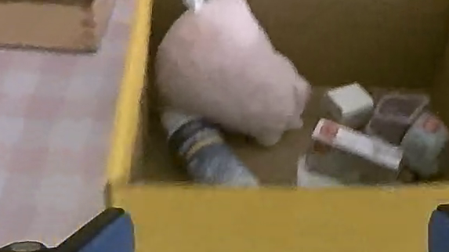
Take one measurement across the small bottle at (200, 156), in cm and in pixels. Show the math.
Actual span ≈ 3.0 cm
Edges: (185, 168), (223, 138)
Span in pixels = √((223 - 185)² + (168 - 138)²) = 48 px
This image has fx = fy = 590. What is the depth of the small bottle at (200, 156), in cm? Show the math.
Distance from the camera = focal length · actual span / span in pixels = 590 · 3.0 / 48 = 36.9 cm
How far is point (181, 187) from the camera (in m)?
0.220
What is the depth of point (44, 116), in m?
0.403
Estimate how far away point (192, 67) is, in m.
0.359
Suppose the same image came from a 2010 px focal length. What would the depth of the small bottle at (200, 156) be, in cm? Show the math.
Distance from the camera = focal length · actual span / span in pixels = 2010 · 3.0 / 48 = 125.6 cm
